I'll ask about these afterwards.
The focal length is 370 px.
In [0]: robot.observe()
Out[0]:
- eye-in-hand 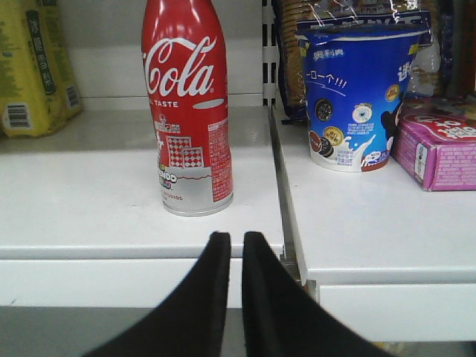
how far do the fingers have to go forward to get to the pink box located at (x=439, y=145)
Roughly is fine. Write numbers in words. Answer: fourteen centimetres
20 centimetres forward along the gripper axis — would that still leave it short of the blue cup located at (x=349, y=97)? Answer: no
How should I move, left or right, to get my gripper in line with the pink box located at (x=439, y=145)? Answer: right
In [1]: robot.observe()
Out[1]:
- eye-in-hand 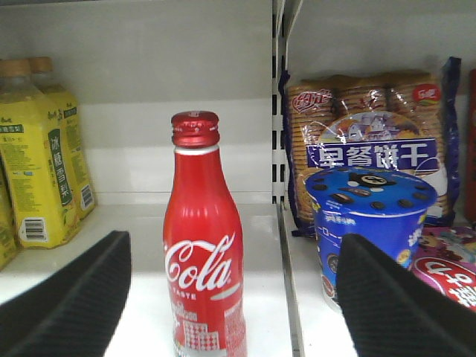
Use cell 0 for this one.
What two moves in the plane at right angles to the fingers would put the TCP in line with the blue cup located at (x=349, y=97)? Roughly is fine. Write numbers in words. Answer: right by eight centimetres, up by two centimetres
